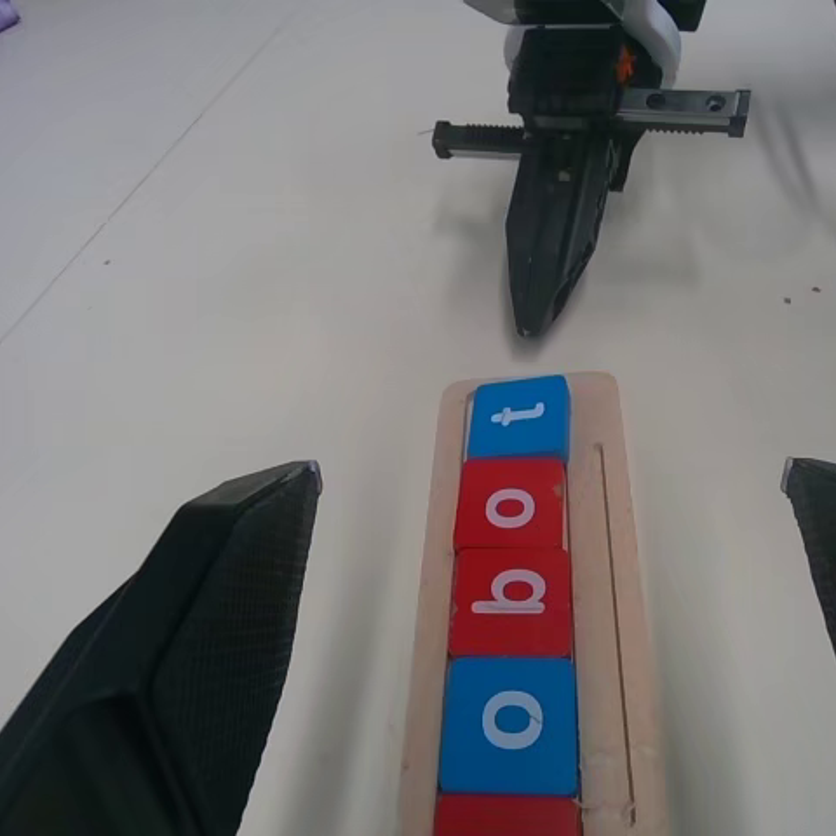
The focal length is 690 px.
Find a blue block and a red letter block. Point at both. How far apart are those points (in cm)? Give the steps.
Blue block: at (507, 741), depth: about 12.9 cm
Red letter block: at (457, 810), depth: about 12.2 cm
Difference across the image: about 1.3 cm
Depth difference = 12.9 - 12.2 = 0.7 cm
Distance = sqrt(difference across the image^2 + depth difference^2) = sqrt(1.3^2 + 0.7^2) = 1.5 cm
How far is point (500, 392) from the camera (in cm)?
18.8
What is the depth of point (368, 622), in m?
0.202
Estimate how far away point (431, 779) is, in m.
0.129
